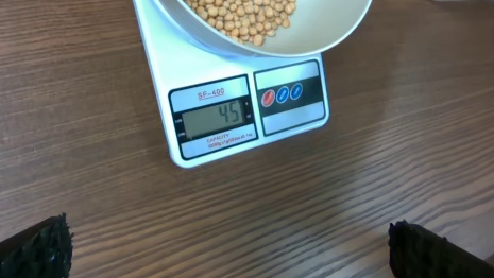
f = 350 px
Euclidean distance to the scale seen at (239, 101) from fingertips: 7.4 inches
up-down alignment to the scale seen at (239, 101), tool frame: 1.5 inches down
